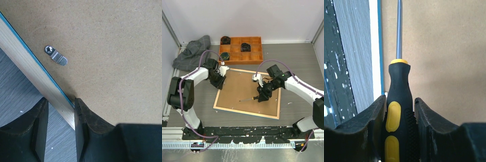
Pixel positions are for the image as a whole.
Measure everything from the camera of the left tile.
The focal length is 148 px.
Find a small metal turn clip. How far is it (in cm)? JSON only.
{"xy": [56, 56], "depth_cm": 13.2}
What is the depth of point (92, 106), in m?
0.17
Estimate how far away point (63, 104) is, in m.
0.15
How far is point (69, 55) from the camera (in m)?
0.13
